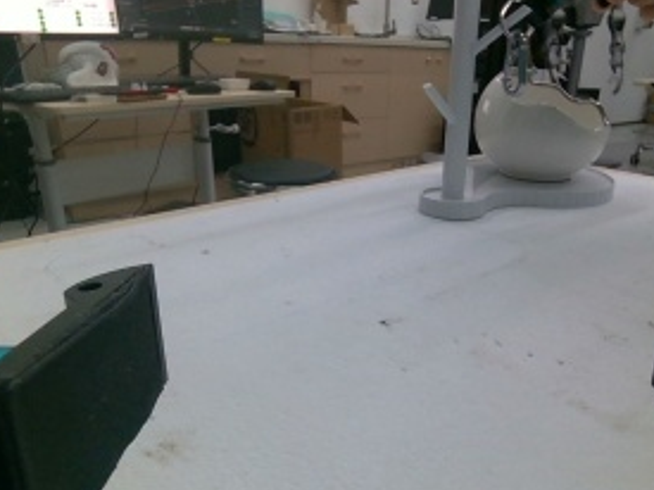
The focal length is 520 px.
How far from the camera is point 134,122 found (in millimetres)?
1986

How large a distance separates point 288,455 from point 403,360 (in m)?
0.078

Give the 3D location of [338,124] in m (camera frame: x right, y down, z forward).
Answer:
(0.060, -0.562, 2.447)

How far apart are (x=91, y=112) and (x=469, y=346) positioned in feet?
4.459

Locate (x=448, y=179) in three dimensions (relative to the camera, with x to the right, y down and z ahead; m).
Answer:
(0.107, -0.057, 0.451)

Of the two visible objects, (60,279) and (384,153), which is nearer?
(60,279)

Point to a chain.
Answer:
[517, 55]

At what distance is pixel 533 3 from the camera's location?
17.89 inches

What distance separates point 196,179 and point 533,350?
2031mm

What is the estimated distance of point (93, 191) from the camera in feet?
6.408

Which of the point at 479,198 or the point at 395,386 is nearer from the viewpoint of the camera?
the point at 395,386

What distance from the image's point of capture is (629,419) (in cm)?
19.8

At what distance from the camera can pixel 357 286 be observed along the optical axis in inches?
12.48

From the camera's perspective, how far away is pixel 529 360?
23.9 centimetres

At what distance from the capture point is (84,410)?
67 mm

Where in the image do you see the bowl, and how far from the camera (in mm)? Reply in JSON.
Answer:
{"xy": [543, 127], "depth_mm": 479}

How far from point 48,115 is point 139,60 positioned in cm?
87.7

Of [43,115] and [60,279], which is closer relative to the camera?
[60,279]

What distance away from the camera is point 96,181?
195.2 centimetres
